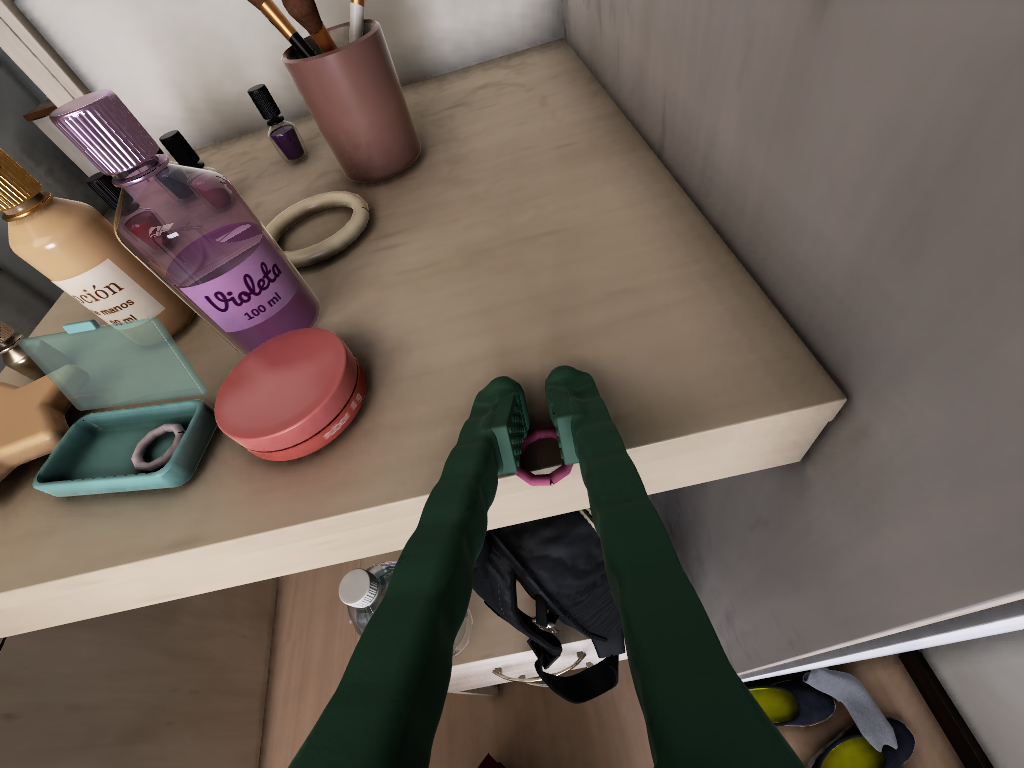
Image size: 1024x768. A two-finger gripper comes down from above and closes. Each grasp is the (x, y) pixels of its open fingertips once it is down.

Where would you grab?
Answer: [[225, 464], [369, 342]]

